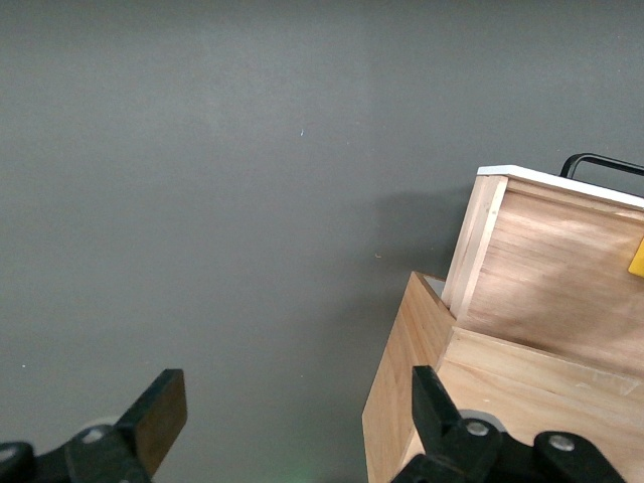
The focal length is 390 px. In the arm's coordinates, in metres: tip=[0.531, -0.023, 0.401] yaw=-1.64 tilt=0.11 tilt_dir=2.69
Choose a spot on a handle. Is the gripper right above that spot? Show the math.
Handle: at (604, 163)
Where the gripper would land: (329, 235)
Offset right in the picture ≈ 0.288 m
Offset up in the picture ≈ 0.093 m
Picture right, in the arm's axes = (cos(yaw), sin(yaw)) = (cos(-1.64), sin(-1.64)) = (-0.069, -0.998)
Picture up, in the arm's axes = (-sin(yaw), cos(yaw)) = (0.998, -0.069)
Move = offset right × picture right + offset up × picture up = 0.288 × (-0.069, -0.998) + 0.093 × (0.998, -0.069) = (0.073, -0.294) m
Goal = tip + move = (0.531, -0.023) + (0.073, -0.294) = (0.604, -0.317) m
Length of the move = √(0.073² + (-0.294)²) = 0.303 m
Lined up (within 0.02 m)? 0.303 ≥ 0.02, so no
